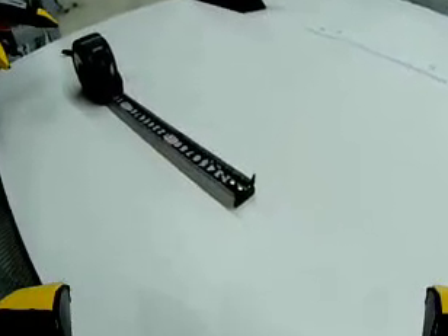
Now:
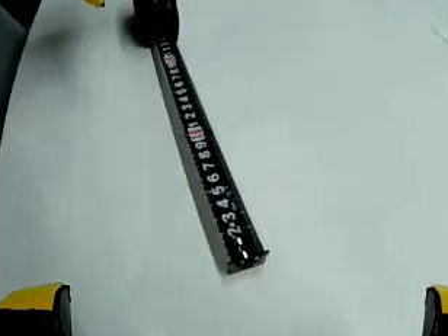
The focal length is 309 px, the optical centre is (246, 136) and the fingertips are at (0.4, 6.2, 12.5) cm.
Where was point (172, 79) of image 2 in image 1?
[135, 116]
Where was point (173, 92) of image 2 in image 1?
[142, 123]
